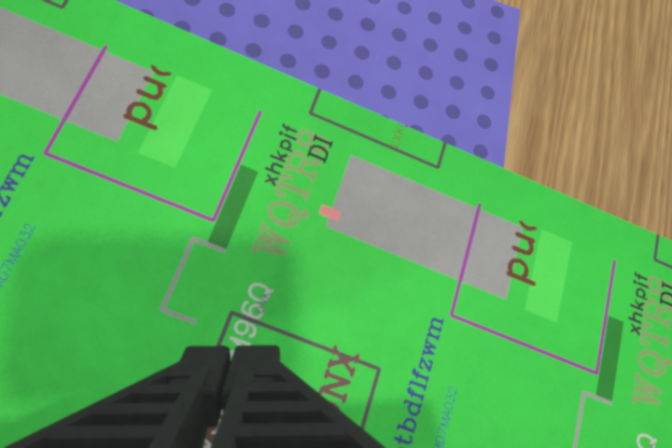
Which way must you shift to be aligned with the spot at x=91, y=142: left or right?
left

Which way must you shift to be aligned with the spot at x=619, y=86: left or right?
right

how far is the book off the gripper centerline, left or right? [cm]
right 0.4 centimeters

